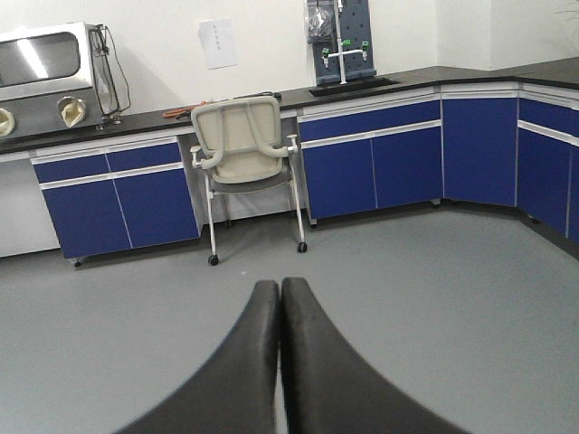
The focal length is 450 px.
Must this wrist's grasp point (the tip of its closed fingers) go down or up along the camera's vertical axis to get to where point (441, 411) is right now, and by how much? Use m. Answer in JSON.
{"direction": "down", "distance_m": 0.598}

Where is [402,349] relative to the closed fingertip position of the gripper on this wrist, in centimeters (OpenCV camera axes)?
(42.7, 51.2, 144.2)

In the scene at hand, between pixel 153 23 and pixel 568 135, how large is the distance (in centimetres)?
237.1

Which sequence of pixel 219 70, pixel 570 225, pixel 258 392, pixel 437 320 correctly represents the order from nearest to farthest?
pixel 258 392 → pixel 437 320 → pixel 570 225 → pixel 219 70

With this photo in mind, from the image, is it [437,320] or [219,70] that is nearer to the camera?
[437,320]

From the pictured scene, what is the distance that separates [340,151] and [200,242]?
1.010m

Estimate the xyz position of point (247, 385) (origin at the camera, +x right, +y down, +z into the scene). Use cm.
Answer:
(-0.5, 3.0, 6.9)

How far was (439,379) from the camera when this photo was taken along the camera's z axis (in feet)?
4.625

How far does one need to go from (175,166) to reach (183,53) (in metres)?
0.907

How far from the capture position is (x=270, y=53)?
2.962 metres

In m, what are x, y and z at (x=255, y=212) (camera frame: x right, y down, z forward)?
(-0.161, 0.113, 2.932)

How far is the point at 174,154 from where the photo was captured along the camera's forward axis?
241.2 cm

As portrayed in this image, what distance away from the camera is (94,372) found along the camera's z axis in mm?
1697

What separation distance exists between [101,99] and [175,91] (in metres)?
0.583

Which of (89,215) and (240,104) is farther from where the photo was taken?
(89,215)

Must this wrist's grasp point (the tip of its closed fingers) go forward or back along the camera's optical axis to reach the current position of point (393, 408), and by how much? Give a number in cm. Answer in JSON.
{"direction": "back", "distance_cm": 5.7}

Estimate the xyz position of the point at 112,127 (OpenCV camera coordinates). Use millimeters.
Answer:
(-945, -378, 2525)

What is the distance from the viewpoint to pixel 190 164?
2542 millimetres

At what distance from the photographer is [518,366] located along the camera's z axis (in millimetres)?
1413

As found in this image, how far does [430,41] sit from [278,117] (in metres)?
1.442

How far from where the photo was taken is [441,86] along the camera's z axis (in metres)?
2.376

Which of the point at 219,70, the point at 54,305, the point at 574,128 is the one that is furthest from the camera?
the point at 219,70

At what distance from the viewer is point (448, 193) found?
2.587 m

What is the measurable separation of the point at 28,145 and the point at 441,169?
89.04 inches

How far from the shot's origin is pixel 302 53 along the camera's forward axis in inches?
117.25

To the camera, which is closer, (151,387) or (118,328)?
(151,387)

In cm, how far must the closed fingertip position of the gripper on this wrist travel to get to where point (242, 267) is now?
223.9
